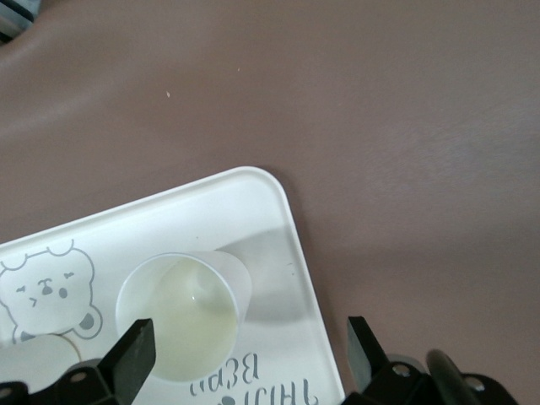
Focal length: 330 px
Is the target, the tray at x=211, y=212, left or right of where the fingers are?
left
Please report the up or down distance, in the wrist camera image, between the gripper's pointing line and the tray at x=211, y=212. Measure in cm.
4.0 up
Ignoring left-right and up-down, how far ahead of the fingers along the gripper's pointing direction is the tray at x=211, y=212 in cm? Number only.
11.3
